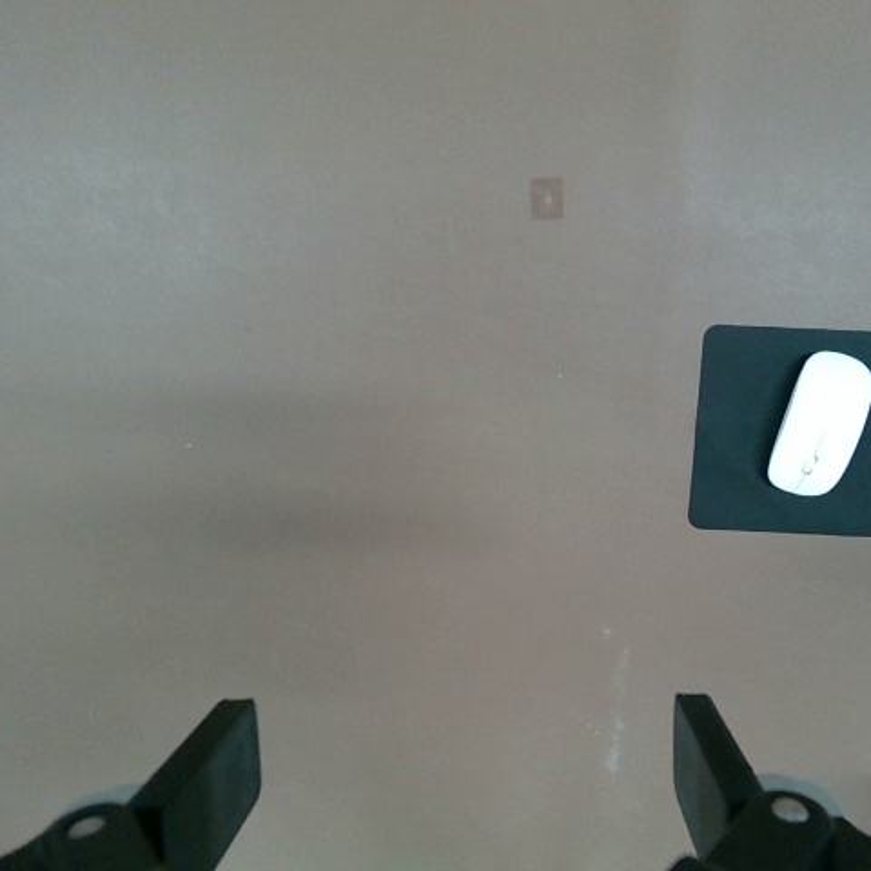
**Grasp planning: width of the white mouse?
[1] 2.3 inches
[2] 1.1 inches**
1

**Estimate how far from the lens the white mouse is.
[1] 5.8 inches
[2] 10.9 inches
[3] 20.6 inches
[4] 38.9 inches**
3

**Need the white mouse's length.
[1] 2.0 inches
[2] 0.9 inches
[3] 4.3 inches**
3

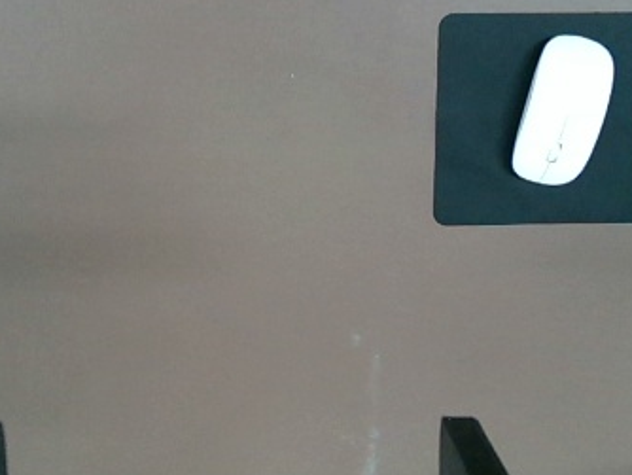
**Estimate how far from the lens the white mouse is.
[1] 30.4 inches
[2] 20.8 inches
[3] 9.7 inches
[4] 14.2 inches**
2

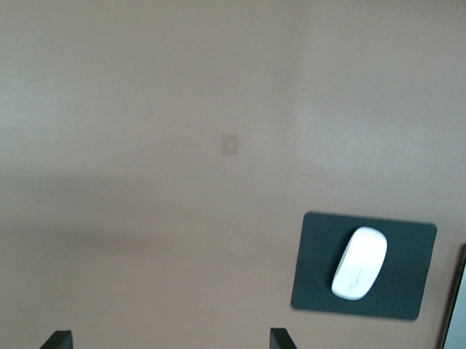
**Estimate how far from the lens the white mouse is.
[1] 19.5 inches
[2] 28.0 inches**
1

